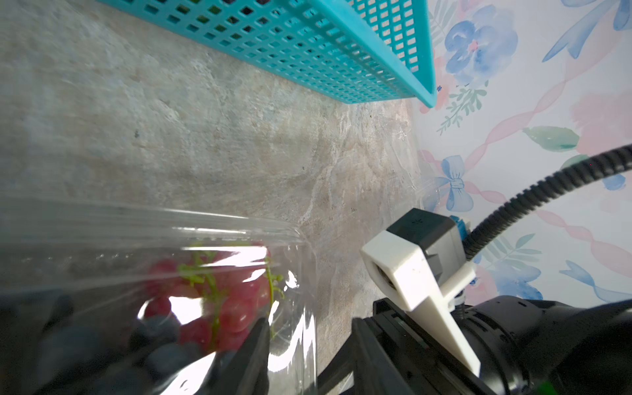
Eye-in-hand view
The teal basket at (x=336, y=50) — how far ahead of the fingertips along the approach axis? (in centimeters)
The forward distance from the fingertips along the approach axis to the teal basket at (x=336, y=50) is 11.7 centimeters.
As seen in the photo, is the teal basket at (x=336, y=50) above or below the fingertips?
The teal basket at (x=336, y=50) appears above the fingertips in the photo.
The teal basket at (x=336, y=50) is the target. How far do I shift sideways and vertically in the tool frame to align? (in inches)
To center the teal basket at (x=336, y=50) on the tool axis, the gripper moves 0.7 inches right and 4.2 inches up.
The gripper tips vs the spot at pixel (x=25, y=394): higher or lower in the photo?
The gripper tips are higher in the photo.
